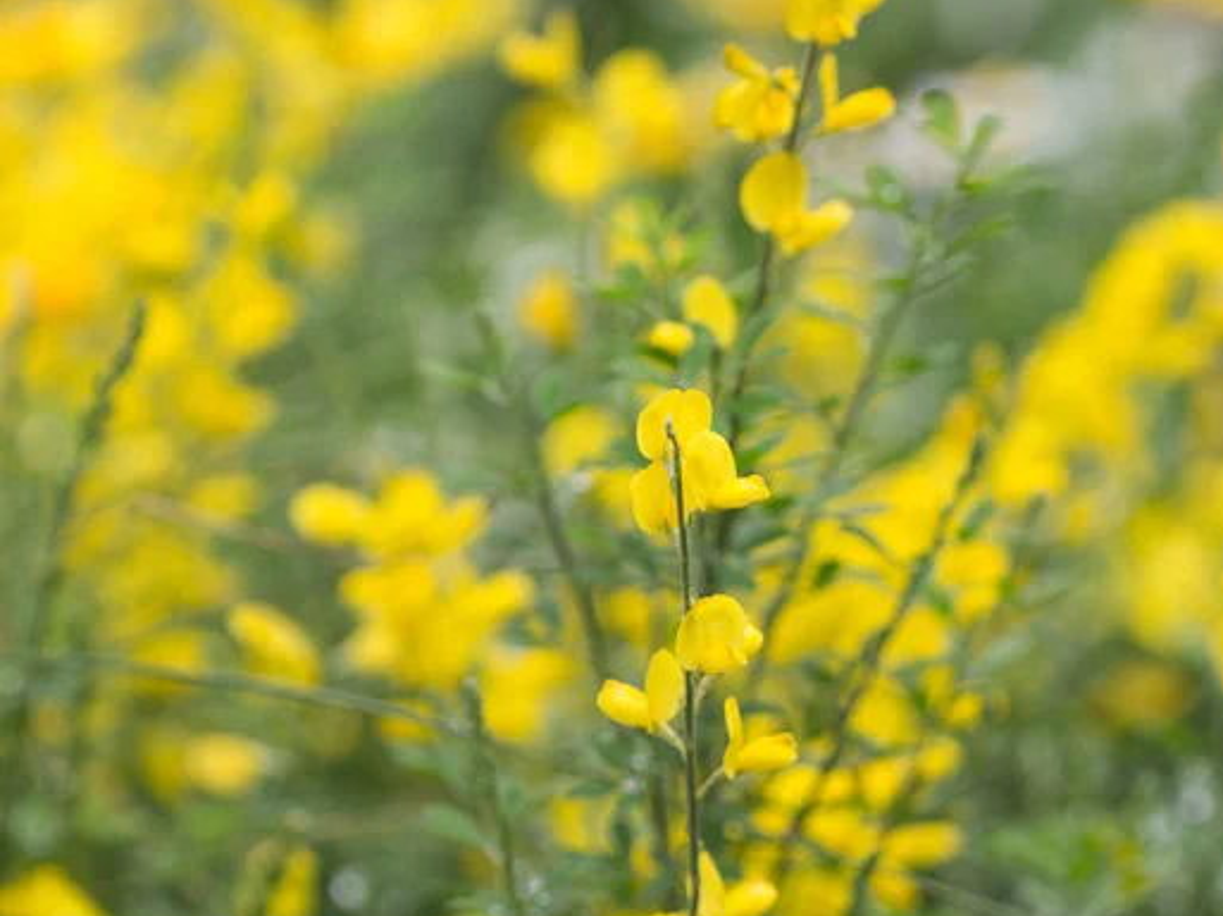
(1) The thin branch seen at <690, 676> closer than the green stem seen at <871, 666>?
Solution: Yes.
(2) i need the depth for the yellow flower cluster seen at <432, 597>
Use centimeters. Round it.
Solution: 56 cm.
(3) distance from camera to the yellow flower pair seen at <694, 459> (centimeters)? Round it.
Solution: 41 cm.
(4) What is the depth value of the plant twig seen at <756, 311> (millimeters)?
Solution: 482 mm.
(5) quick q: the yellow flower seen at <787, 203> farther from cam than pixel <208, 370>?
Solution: No.
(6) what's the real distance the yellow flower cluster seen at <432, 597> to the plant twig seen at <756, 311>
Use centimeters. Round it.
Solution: 12 cm.
